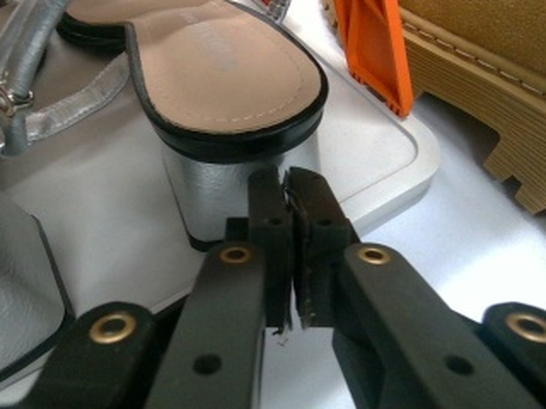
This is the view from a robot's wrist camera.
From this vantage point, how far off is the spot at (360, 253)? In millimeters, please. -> Approximately 75 millimeters.
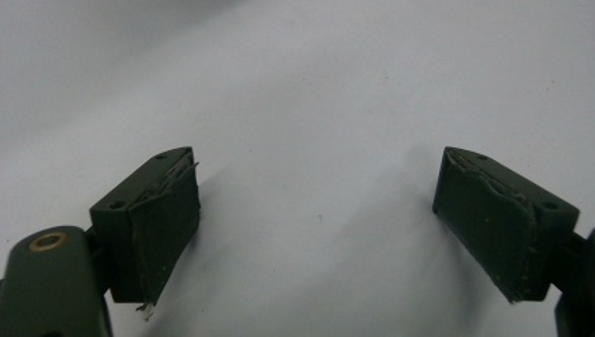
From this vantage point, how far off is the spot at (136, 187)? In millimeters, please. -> Approximately 68 millimeters.
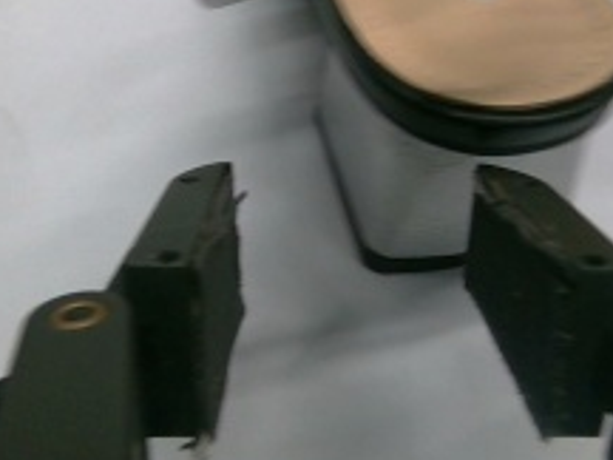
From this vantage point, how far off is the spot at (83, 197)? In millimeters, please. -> Approximately 153 millimeters.
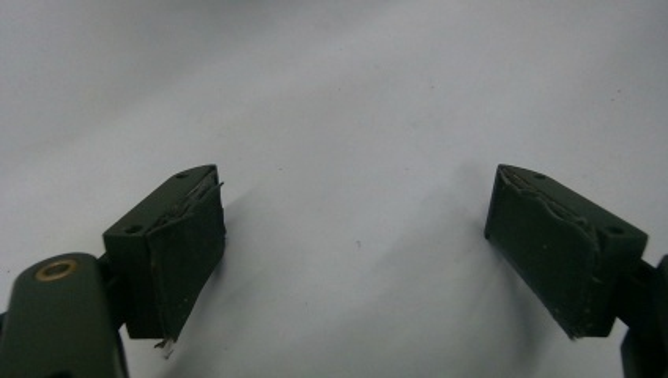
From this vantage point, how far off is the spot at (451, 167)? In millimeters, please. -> Approximately 113 millimeters.
